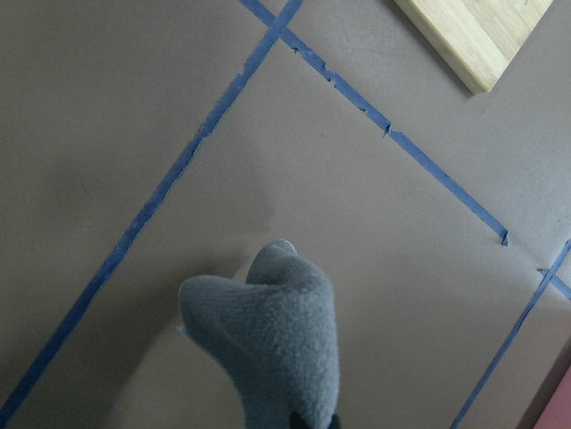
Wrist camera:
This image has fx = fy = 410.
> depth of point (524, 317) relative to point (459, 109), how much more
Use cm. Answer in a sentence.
Point (524, 317) is farther from the camera than point (459, 109) by 7.8 centimeters.
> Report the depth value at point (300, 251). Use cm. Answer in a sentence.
Seen from the camera, point (300, 251) lies at a depth of 36.0 centimeters.
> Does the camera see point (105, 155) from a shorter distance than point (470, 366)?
yes
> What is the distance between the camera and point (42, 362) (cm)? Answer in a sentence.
Along the camera's viewing axis, point (42, 362) is 30.4 centimeters out.
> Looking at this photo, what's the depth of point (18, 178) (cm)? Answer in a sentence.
Point (18, 178) lies at roughly 28.0 centimeters from the camera.
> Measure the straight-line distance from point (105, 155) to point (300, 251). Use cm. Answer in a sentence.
The estimated distance from point (300, 251) to point (105, 155) is 17.1 centimeters.
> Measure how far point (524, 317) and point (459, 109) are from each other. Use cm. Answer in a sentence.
Going straight from point (524, 317) to point (459, 109) covers 25.0 centimeters.
